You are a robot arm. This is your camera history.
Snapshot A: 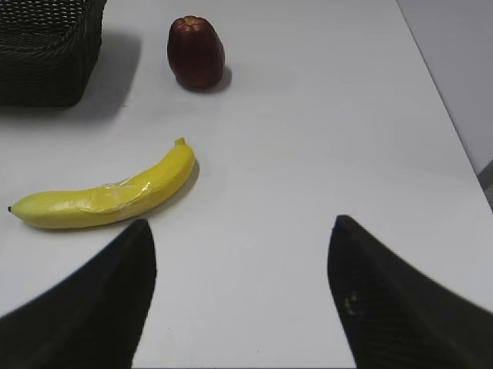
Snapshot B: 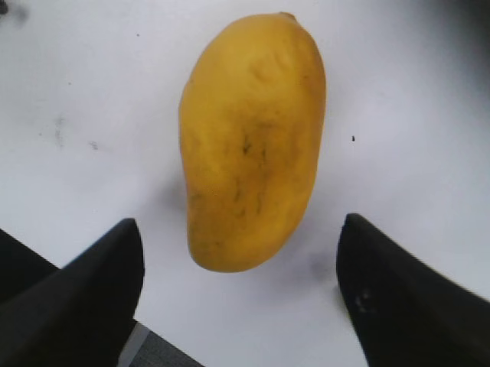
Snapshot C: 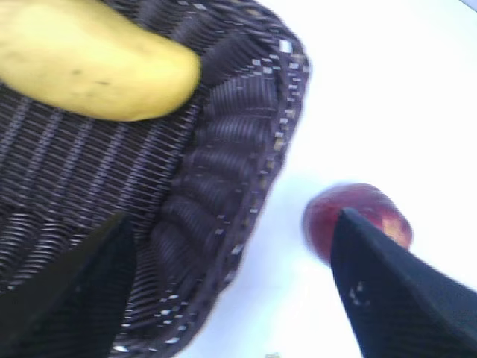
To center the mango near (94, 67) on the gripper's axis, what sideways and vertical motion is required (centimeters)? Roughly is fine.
left 7 / up 4
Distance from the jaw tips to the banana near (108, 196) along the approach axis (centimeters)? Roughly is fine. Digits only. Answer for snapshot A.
22
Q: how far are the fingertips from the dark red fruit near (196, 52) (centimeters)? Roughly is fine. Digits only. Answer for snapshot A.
38
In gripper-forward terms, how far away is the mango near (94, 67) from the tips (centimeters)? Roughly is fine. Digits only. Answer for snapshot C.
9
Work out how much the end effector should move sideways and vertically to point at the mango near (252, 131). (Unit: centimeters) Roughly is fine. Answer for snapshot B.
right 0 / up 3
